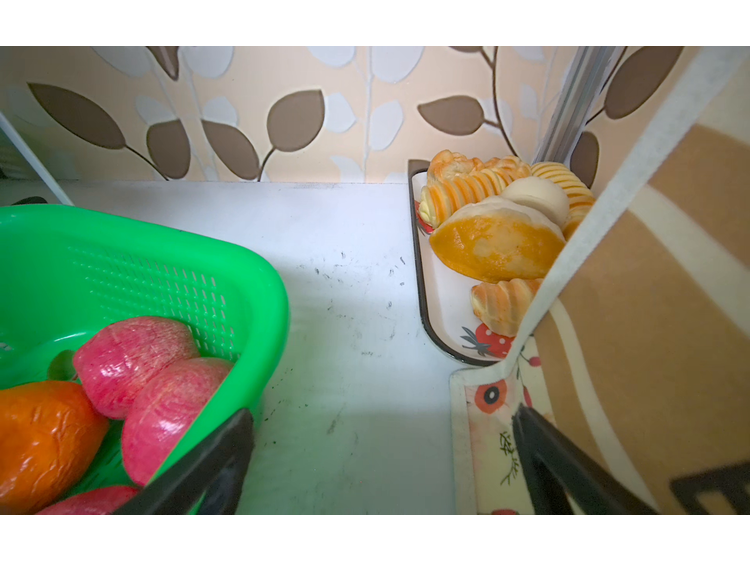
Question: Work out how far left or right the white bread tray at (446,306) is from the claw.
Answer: Right by 62 mm

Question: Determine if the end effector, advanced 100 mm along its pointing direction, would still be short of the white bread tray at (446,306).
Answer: Yes

